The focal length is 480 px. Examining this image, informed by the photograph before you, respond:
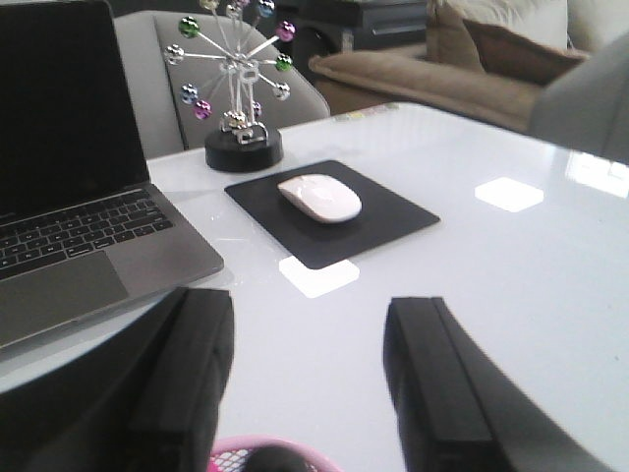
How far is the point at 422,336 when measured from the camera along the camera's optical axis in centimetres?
9.5

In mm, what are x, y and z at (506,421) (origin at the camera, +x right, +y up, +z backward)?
(29, -31, -73)

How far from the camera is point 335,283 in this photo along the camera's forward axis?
41.9cm

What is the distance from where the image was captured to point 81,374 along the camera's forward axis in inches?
3.04

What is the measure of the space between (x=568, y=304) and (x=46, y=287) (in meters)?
0.426

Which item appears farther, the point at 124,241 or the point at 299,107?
the point at 299,107

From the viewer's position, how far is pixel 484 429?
0.237 ft

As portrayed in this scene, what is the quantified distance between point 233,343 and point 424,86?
51.40 inches

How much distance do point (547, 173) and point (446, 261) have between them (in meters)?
0.252

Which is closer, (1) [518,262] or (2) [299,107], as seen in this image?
(1) [518,262]

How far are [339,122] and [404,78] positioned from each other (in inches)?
26.15

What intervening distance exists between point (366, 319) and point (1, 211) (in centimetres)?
39.3

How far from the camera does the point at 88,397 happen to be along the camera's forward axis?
7.1 centimetres

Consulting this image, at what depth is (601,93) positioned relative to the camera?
84.5cm

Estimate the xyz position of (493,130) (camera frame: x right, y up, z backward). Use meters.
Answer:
(0.275, 0.129, -0.746)

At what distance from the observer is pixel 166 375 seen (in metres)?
0.084

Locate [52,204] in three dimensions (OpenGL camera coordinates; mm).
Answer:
(-284, 11, -525)

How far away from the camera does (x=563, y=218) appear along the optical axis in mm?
508

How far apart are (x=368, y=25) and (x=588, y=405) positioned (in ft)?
5.389

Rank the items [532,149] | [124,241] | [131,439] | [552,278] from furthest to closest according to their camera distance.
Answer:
[532,149]
[124,241]
[552,278]
[131,439]

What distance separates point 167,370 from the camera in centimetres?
8.6

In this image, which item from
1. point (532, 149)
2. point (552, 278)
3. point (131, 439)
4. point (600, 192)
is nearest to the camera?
point (131, 439)
